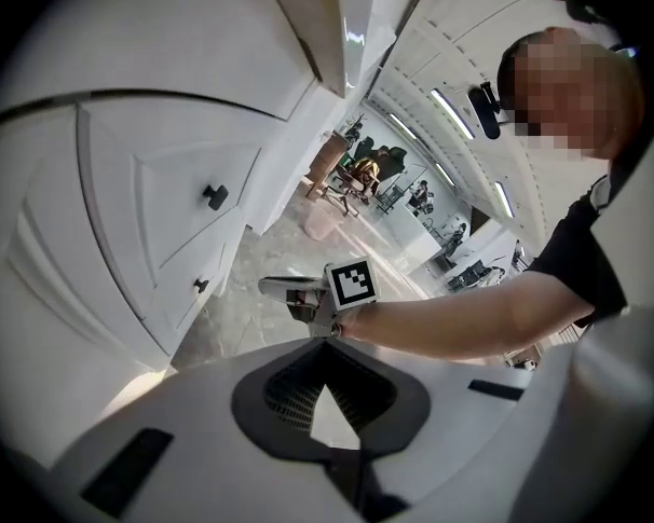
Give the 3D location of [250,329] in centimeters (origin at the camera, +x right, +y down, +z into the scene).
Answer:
(-31.8, 28.7, 61.6)

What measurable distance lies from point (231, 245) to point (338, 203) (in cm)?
211.6

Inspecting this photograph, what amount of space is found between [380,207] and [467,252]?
3921mm

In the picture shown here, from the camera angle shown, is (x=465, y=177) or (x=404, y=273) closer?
(x=404, y=273)

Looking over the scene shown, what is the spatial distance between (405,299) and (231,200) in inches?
74.69

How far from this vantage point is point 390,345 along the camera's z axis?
0.206m

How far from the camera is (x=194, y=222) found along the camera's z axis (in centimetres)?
17.2

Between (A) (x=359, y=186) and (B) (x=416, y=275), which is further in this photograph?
(B) (x=416, y=275)

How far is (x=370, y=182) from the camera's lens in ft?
6.334

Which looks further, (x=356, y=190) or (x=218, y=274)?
(x=356, y=190)

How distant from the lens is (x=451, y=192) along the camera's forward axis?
17.378 ft

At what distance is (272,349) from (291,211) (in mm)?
1449

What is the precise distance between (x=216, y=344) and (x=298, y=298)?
1.671 ft

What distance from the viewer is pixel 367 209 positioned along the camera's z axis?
11.308 ft

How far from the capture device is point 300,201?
1657 millimetres

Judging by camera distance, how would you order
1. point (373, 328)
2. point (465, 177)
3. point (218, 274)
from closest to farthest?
1. point (373, 328)
2. point (218, 274)
3. point (465, 177)

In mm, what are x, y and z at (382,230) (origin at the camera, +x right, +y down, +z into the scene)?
(1099, -618, 3091)

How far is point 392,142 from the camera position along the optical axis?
4.937 meters

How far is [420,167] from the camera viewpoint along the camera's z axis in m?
4.060

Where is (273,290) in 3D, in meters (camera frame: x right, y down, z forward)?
(-0.085, 0.047, 0.249)

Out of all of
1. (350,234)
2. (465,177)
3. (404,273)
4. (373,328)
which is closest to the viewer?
(373,328)

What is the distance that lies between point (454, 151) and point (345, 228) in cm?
495.8

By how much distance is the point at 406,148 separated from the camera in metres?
4.951
